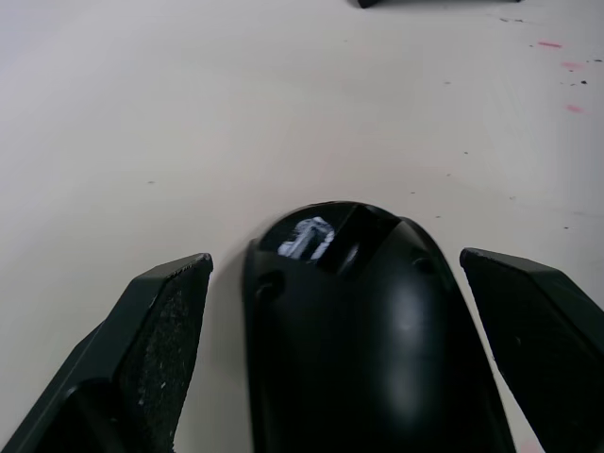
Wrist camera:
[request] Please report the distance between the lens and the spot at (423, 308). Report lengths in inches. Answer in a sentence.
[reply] In camera coordinates, the spot at (423, 308) has a depth of 3.5 inches.
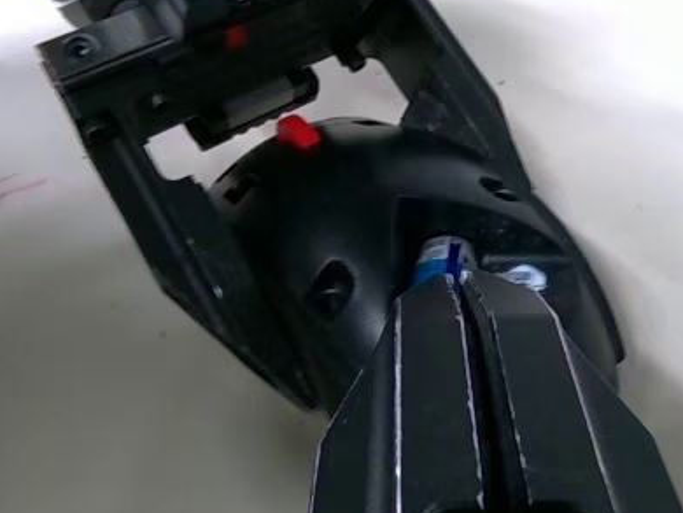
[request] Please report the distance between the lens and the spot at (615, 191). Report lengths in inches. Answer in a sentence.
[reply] In camera coordinates, the spot at (615, 191) has a depth of 6.4 inches.
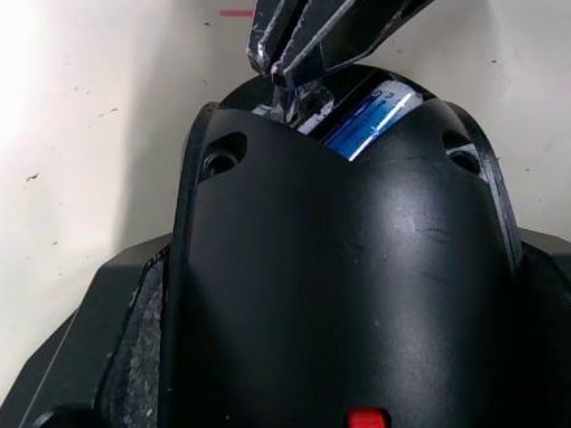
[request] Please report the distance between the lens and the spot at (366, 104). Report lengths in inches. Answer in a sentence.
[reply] In camera coordinates, the spot at (366, 104) has a depth of 3.6 inches.
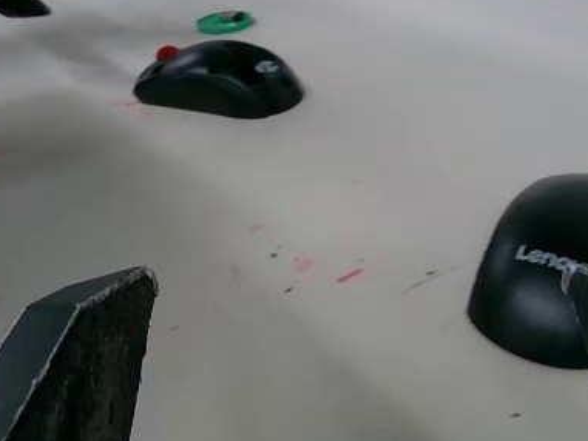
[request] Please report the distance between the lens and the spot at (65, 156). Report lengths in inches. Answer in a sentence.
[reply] In camera coordinates, the spot at (65, 156) has a depth of 13.8 inches.
